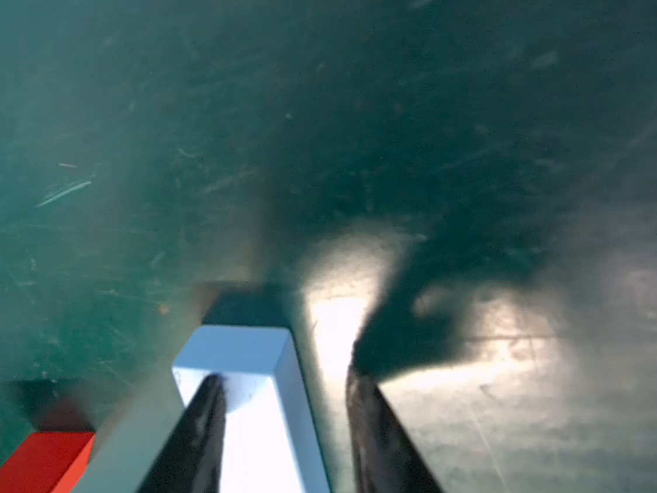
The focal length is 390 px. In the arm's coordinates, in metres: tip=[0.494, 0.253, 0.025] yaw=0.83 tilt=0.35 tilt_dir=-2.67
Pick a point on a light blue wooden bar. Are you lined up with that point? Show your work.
Light blue wooden bar: at (267, 449)
Spot straight below the gripper: (298, 415)
Error right in the image ≈ -0.008 m
Error up in the image ≈ -0.010 m
Image right, in the arm's axes = (cos(yaw), sin(yaw)) = (cos(0.83), sin(0.83)) = (0.675, 0.738)
Image up, in the arm's axes = (-sin(yaw), cos(yaw)) = (-0.738, 0.675)
Move = error right · image right + error up · image up = -0.008 · (0.675, 0.738) + (-0.010) · (-0.738, 0.675) = (0.002, -0.013) m
Target = tip + move = (0.494, 0.253) + (0.002, -0.013) = (0.496, 0.240) m
Distance to move = √(0.002² + (-0.013)²) = 0.013 m
Lined up (within 0.02 m)? 0.013 < 0.02, so yes
